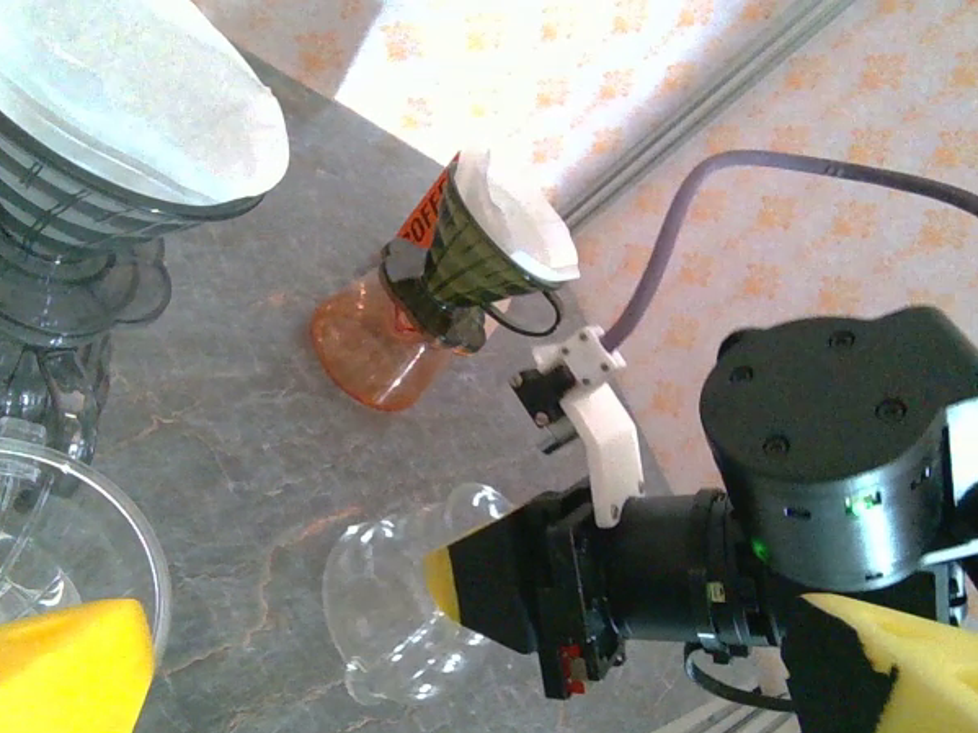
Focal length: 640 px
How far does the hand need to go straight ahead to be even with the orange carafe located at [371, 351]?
34.0 centimeters

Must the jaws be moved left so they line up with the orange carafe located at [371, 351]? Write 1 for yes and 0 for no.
1

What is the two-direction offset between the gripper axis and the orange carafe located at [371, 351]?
left: 6.5 centimeters, down: 9.5 centimeters

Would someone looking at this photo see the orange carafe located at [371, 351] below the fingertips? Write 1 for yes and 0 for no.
0

